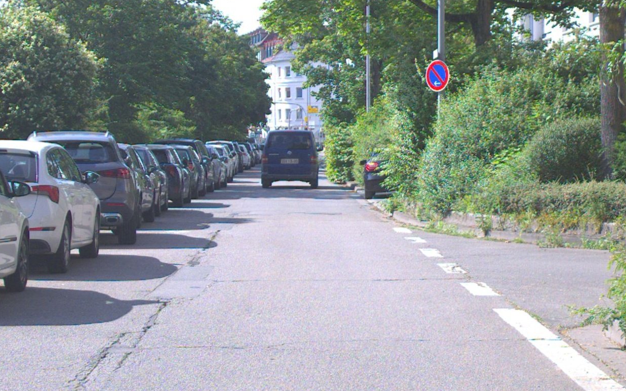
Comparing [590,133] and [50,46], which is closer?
[590,133]

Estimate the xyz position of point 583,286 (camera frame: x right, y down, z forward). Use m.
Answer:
(2.80, 0.94, 18.07)

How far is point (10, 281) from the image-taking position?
50.7ft

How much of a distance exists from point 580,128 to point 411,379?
1701 cm

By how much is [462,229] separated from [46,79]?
8.91 metres

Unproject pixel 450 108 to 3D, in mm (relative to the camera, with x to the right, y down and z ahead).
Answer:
(2689, -1695, 34035)

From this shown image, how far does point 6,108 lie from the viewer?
107 feet

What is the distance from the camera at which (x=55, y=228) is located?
1882 cm

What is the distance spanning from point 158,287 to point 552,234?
968 cm

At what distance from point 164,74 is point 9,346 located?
37224 mm

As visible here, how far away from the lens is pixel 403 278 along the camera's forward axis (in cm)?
1926

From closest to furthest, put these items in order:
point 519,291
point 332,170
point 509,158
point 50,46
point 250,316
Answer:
point 250,316 → point 519,291 → point 509,158 → point 50,46 → point 332,170

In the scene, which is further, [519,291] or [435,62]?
[435,62]

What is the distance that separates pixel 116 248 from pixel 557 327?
1105 centimetres

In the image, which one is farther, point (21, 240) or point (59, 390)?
point (21, 240)

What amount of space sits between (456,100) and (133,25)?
1956 centimetres

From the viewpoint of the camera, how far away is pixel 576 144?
27.5 metres

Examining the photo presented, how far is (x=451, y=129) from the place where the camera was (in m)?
32.2

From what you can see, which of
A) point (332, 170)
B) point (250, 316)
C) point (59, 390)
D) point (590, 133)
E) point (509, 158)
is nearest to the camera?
point (59, 390)

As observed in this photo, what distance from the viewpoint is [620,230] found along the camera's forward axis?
2487cm

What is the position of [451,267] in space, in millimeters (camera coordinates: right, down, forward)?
(1633, 849, 20536)

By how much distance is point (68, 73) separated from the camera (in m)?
33.4

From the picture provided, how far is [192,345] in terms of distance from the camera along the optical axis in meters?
12.9
